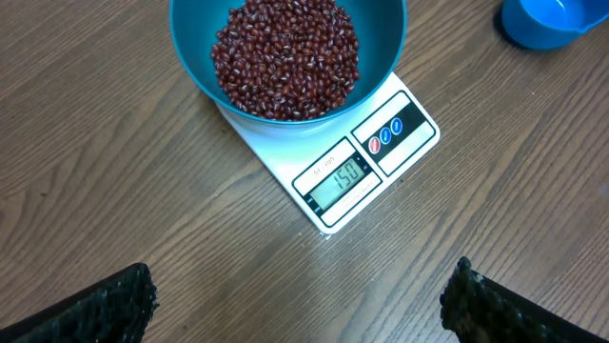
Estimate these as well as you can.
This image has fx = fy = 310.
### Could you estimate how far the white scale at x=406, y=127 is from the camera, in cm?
Approx. 29.6 cm.

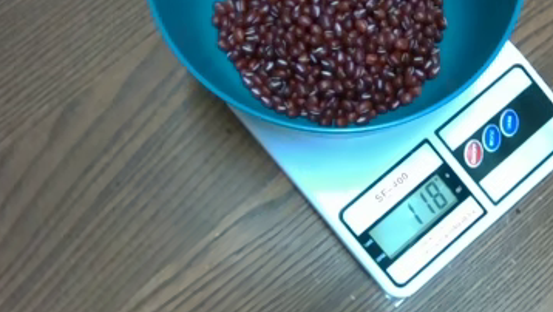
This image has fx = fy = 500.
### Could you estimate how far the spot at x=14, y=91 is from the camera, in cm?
Approx. 33.9 cm.

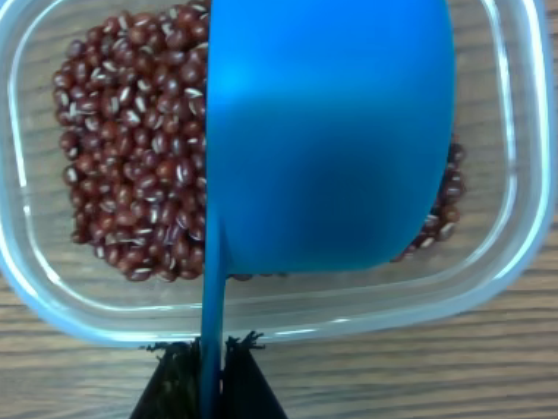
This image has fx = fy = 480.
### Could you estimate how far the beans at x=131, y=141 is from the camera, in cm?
Approx. 16.0 cm.

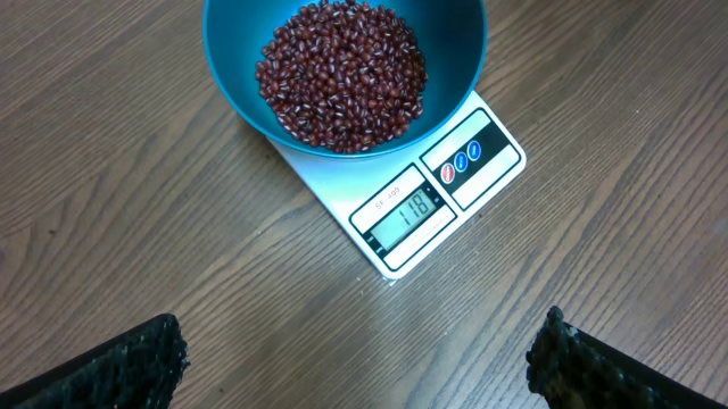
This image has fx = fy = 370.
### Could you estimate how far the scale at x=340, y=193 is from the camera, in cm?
Approx. 28.2 cm.

